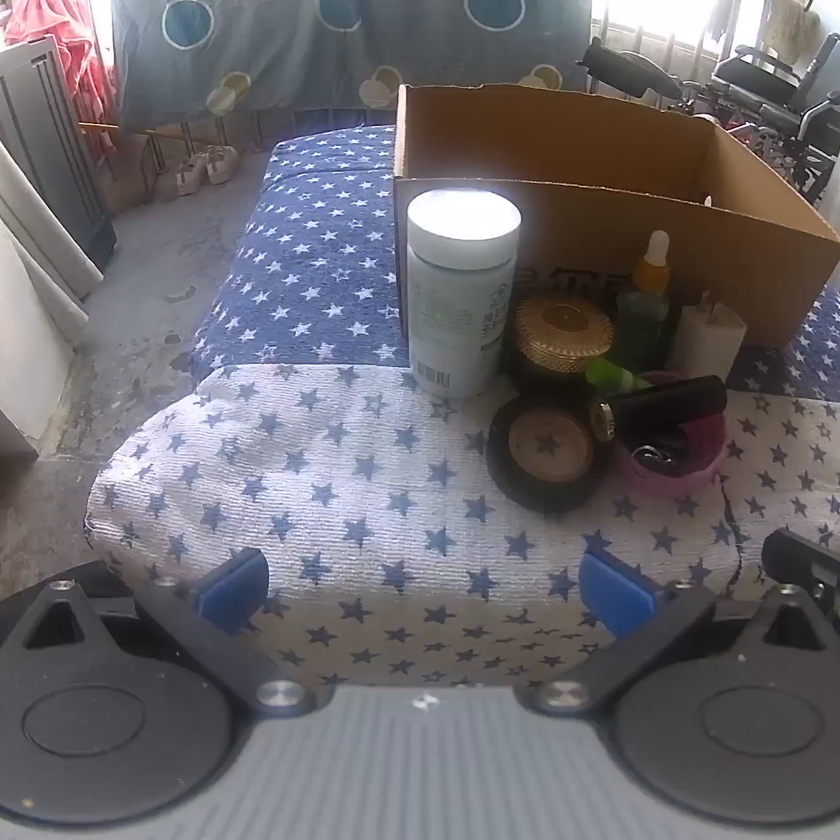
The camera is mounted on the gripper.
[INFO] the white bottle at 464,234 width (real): 5.2 cm
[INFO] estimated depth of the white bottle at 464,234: 19.7 cm
